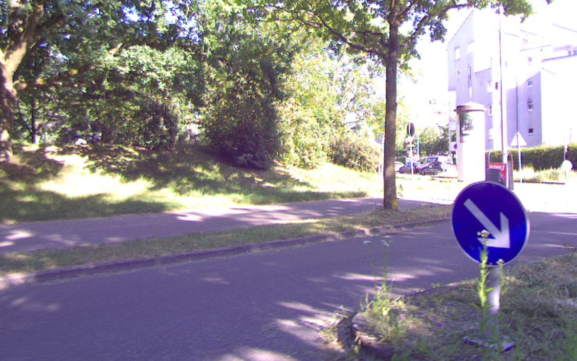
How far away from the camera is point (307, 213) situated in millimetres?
14051

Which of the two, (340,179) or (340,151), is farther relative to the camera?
(340,151)

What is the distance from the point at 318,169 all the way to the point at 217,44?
12.2 meters

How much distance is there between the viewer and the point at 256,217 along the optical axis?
44.0ft

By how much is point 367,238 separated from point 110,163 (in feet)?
43.9

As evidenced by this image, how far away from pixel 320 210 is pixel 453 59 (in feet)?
193

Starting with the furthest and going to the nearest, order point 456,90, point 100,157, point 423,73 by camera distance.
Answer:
point 456,90 → point 423,73 → point 100,157

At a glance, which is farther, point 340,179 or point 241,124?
point 340,179

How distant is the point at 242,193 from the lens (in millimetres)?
17528

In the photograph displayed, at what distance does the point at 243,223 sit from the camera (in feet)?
41.1

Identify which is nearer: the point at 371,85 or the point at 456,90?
the point at 371,85

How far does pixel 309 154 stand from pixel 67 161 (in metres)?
12.1

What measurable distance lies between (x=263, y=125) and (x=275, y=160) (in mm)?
6682

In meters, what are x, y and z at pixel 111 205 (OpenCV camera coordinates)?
(-5.01, 0.67, 14.38)

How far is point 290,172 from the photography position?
987 inches

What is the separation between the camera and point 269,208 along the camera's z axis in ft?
49.8

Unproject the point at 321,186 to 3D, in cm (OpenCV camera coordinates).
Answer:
(138, 21, 2121)

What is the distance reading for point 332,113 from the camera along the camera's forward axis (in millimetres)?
33398

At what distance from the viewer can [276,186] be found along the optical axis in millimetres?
21042

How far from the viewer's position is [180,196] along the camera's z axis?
17.0 m

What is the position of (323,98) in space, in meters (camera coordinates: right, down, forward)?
(1.96, -4.46, 28.20)

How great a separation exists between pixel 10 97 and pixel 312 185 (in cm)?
1237

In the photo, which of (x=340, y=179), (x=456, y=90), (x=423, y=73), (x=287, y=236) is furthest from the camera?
(x=456, y=90)
